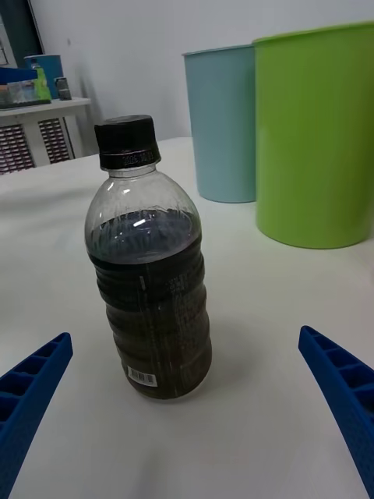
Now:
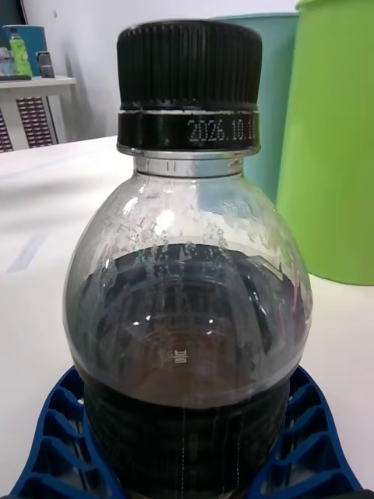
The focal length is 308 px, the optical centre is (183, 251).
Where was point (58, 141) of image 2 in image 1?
[74, 156]
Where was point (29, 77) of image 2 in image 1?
[49, 101]
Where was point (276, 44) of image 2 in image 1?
[246, 67]
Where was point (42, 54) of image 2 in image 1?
[60, 80]
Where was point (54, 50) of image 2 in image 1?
[70, 74]
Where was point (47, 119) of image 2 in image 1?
[64, 137]
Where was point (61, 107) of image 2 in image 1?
[76, 125]
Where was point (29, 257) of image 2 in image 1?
[63, 244]
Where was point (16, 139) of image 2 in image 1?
[39, 157]
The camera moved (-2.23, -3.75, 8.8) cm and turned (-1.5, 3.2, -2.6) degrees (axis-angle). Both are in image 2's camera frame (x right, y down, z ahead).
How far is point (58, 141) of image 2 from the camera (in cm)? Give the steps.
Same point in image 1: (74, 156)
Lens distortion: small
With the camera's turn undone = (74, 156) rotated by (1.5, -3.2, 2.6) degrees = (58, 140)
Shift in y = 140 - 141 = -1 px, too small to triangulate
Depth by eye ≈ 285.8 cm
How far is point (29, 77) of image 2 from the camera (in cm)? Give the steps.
Same point in image 1: (49, 101)
Lens distortion: small
With the camera's turn undone = (49, 101) rotated by (1.5, -3.2, 2.6) degrees = (33, 80)
Shift in x = 33 - 29 = 4 px, too small to triangulate
Depth by eye ≈ 131.5 cm
